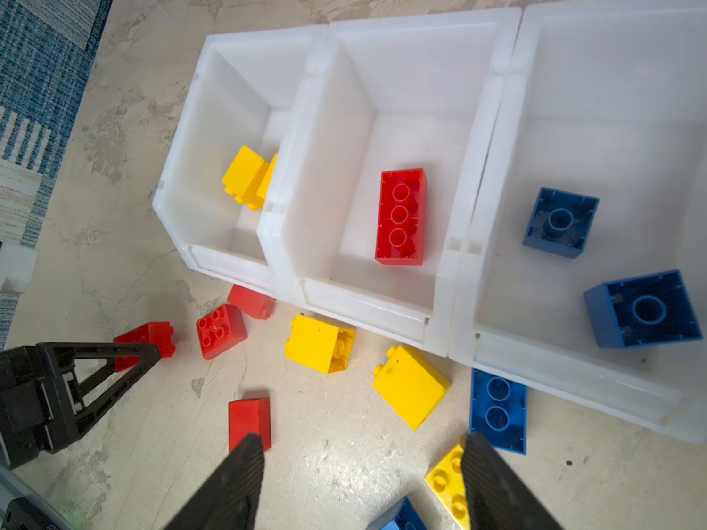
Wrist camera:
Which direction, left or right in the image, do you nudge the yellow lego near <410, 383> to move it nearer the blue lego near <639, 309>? Right.
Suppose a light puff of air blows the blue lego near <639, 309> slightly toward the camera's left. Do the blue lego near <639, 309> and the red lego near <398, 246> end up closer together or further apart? Closer together.
